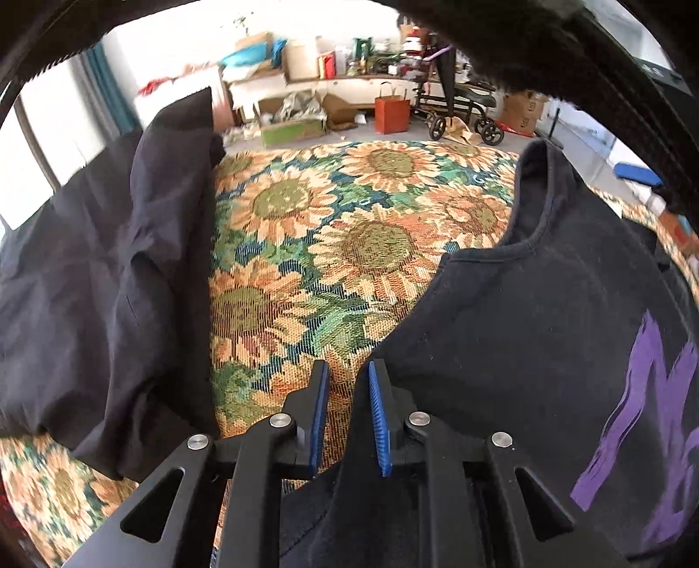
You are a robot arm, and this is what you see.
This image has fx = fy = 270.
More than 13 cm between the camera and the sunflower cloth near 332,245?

Yes

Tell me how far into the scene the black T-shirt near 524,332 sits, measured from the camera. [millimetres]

123 mm

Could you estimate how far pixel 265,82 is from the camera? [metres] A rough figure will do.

1.30 m

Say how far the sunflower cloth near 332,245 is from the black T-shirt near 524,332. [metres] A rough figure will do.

0.12 m

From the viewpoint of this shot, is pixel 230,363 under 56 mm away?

No

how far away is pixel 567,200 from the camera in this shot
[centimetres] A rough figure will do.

16 cm

